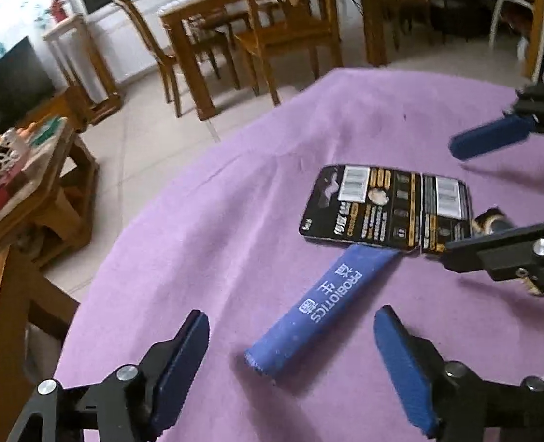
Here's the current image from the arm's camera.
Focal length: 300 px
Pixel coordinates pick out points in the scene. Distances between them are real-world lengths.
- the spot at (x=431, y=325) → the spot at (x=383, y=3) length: 311 cm
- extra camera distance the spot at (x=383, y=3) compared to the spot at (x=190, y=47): 50 cm
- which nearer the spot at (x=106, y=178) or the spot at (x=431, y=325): The spot at (x=431, y=325)
